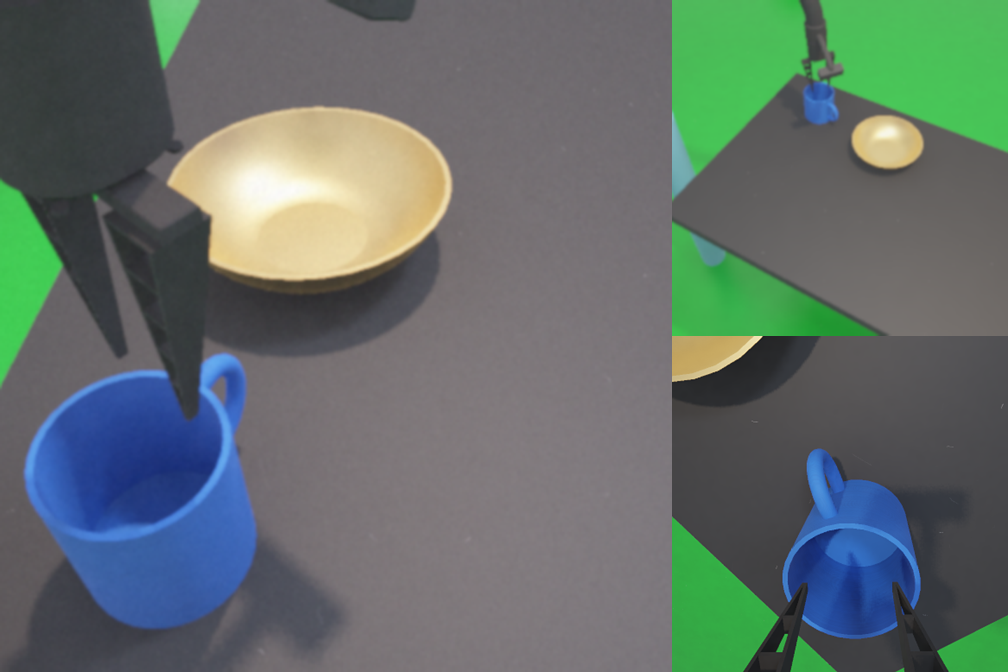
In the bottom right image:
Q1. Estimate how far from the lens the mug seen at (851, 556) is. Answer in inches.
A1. ~10.1 inches

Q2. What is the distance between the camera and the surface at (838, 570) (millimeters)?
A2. ~249 millimeters

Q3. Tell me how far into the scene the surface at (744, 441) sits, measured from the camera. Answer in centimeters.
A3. ~23.2 centimeters

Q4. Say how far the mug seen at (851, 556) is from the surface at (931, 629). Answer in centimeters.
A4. ~11.1 centimeters

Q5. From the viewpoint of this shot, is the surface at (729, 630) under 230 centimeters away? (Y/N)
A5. Y

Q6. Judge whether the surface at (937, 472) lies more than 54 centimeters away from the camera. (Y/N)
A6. N

